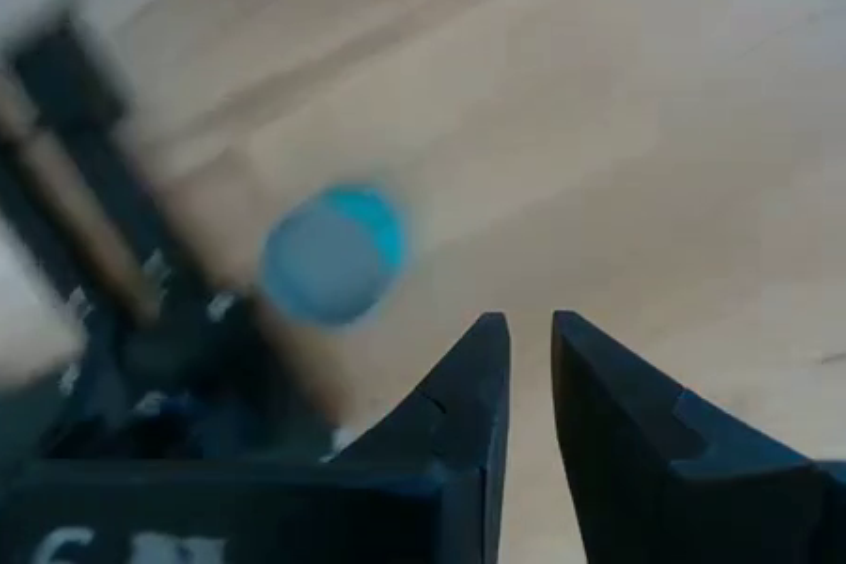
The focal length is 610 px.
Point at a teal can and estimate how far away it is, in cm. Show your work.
Position in the image: (335, 252)
Edges: (279, 311), (391, 199)
Apparent size = √((391 - 279)² + (311 - 199)²) = 158 px
Physical size ≈ 8.0 cm
Distance from the camera = focal length · physical size / apparent size = 610 · 8.0 / 158 = 30.9 cm
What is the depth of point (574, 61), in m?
0.287
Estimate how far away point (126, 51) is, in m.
0.308
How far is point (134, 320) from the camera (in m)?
0.335
